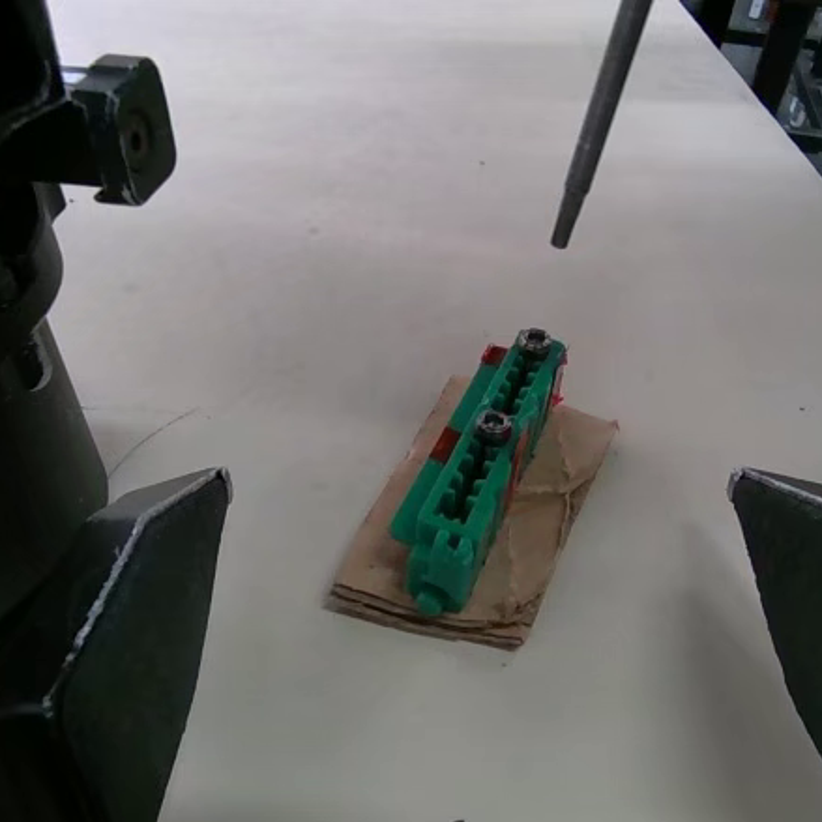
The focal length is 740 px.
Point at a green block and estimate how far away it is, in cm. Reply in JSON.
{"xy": [448, 519], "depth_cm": 9.4}
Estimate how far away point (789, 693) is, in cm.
9.3
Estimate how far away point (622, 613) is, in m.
0.10
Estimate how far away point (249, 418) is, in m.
0.12
